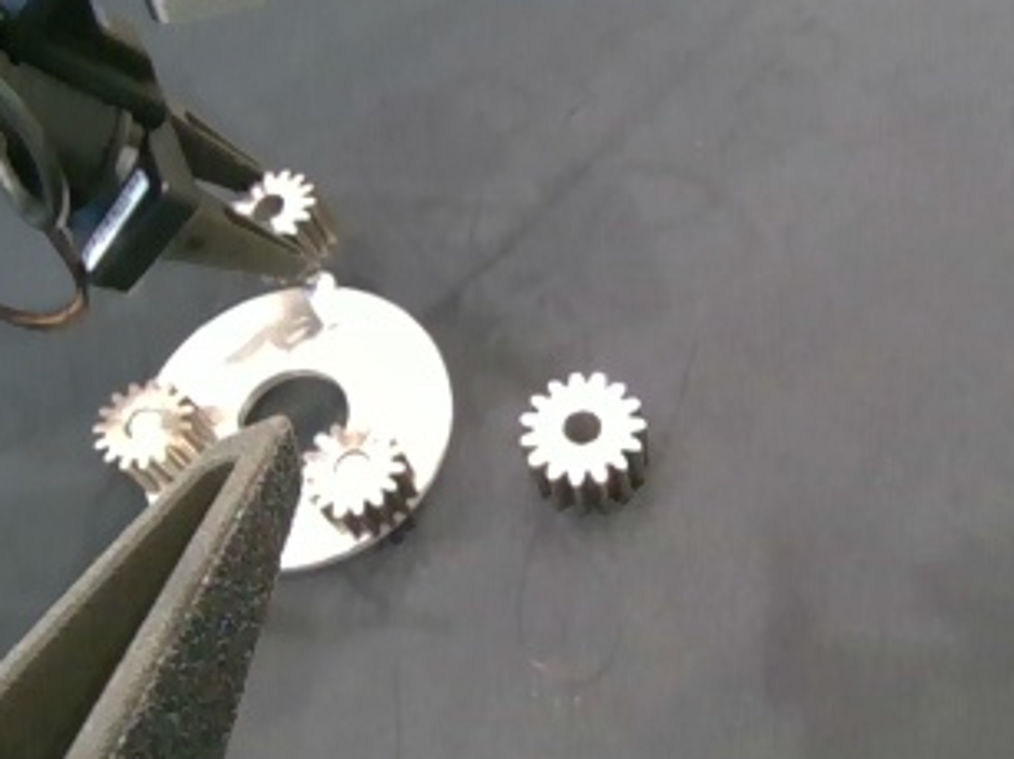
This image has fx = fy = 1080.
**Question:** To bring the smaller gear seen at (355, 466) horizontally closer to the larger gear seen at (582, 437), is moving it leftward in the image the wrong way?
**Answer:** yes

**Question:** If the photo were rotated 180 degrees, which side of the smaller gear seen at (355, 466) would the larger gear seen at (582, 437) be on, right or left?
**Answer:** left

